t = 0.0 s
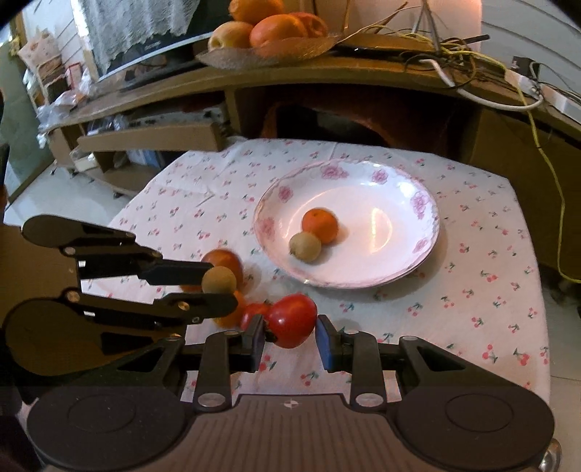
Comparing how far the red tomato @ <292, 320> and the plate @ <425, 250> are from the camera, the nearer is the red tomato.
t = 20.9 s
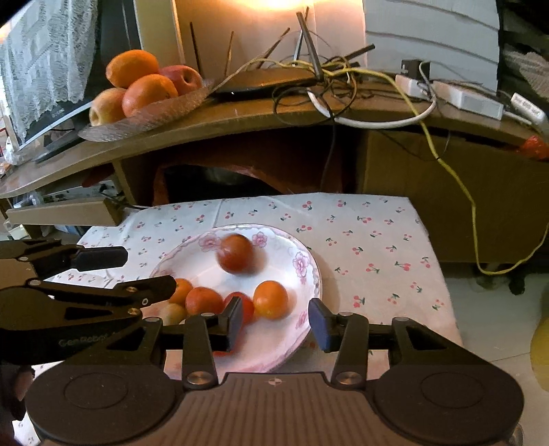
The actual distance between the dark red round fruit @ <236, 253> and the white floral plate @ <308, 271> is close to eight centimetres.
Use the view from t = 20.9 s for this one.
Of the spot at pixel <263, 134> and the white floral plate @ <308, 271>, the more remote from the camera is the spot at pixel <263, 134>.
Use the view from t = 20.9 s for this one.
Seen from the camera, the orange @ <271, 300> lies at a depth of twenty-two centimetres.
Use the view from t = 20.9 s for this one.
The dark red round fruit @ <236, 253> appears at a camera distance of twenty-five centimetres.
